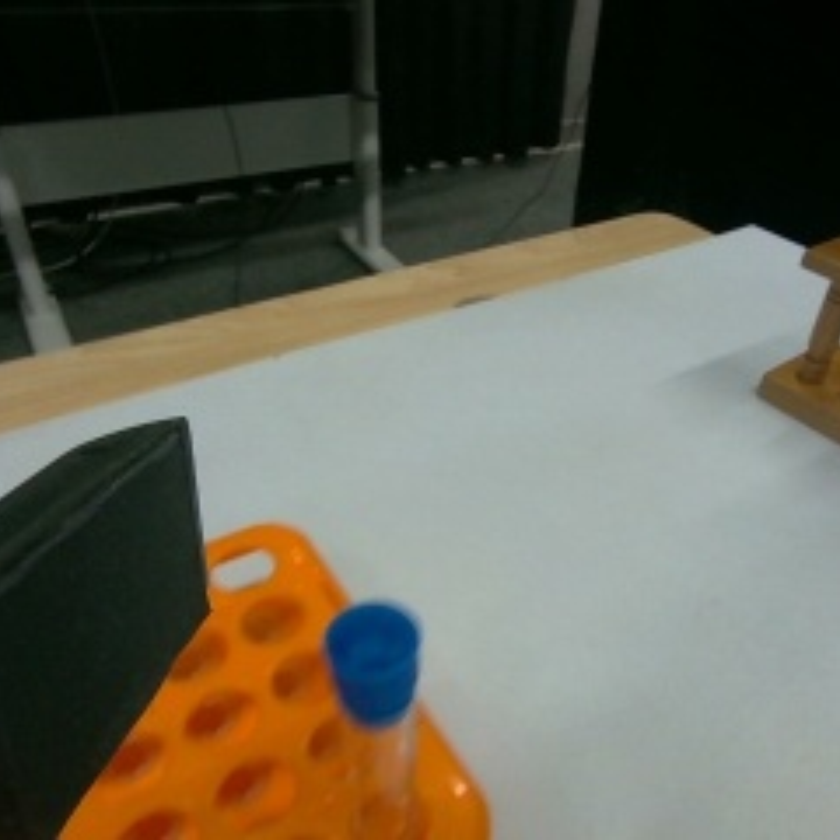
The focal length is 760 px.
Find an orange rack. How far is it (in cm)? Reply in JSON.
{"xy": [229, 764], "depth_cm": 17.8}
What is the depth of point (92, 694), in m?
0.067
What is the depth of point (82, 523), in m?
0.066
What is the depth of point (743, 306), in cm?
49.3
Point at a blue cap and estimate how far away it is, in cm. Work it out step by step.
Pixel: (372, 628)
Edges: (372, 603), (372, 726)
Span in pixels = 726 - 603 = 123 px
True span ~ 2.0 cm
Depth = focal length * true span / span in pixels = 760 * 2.0 / 123 = 12.4 cm
